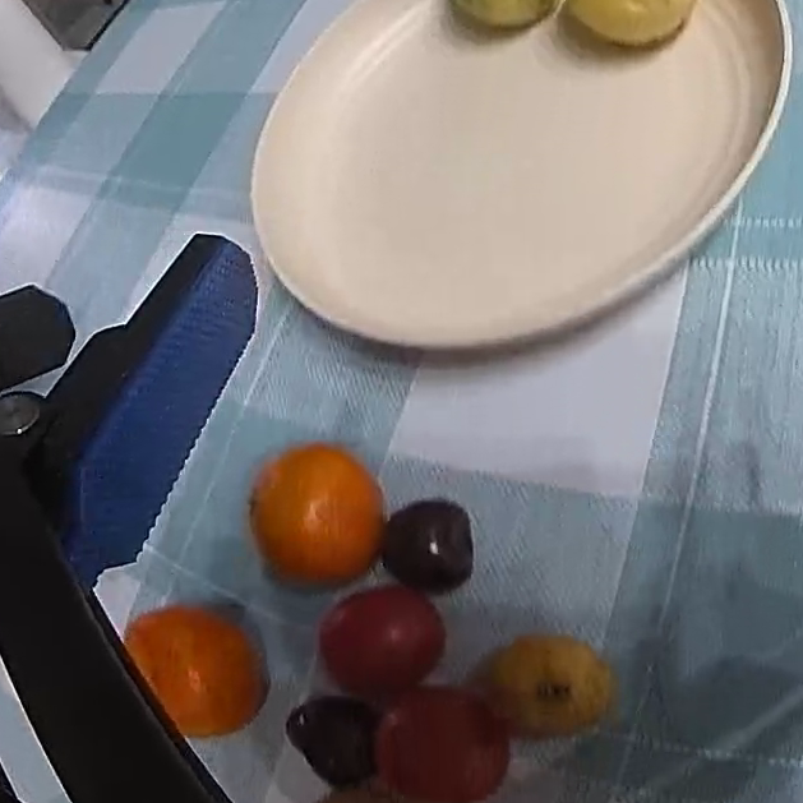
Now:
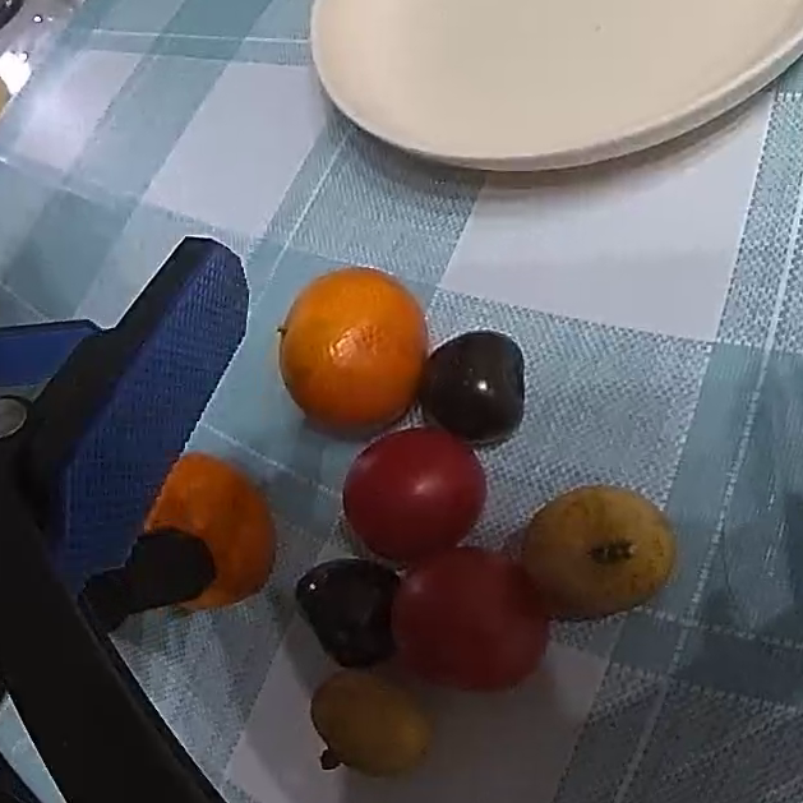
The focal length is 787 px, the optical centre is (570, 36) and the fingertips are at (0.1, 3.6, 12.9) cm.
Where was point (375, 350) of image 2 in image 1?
[336, 513]
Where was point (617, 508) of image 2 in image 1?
[559, 653]
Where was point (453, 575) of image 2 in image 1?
[425, 708]
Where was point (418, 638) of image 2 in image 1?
[397, 762]
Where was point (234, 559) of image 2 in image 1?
[225, 698]
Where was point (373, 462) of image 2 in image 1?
[344, 614]
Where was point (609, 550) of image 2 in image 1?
[553, 691]
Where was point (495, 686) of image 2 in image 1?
[468, 798]
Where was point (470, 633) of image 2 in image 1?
[443, 756]
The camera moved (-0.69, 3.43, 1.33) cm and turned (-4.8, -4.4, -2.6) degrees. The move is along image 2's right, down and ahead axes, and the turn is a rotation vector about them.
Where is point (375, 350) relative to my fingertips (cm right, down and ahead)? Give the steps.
In image 1: (336, 513)
Lens distortion: too large to triangulate
Estimated depth ≈ 16.8 cm
Right of the camera ≈ -4.5 cm
Down from the camera ≈ 7.3 cm
From the fingertips = (right, down, depth) - fingertips = (-4.5, 7.3, 16.8) - (0.1, 3.6, 12.9) = (-4.6, 3.7, 3.9) cm
Between the fingers? no
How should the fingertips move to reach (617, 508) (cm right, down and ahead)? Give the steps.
In image 1: (559, 653)
Lens distortion: too large to triangulate
Estimated depth ≈ 13.0 cm
Right of the camera ≈ 0.9 cm
Down from the camera ≈ 9.0 cm
From the fingertips = (right, down, depth) - fingertips = (0.9, 9.0, 13.0) - (0.1, 3.6, 12.9) = (0.8, 5.4, 0.1) cm
Between the fingers? no
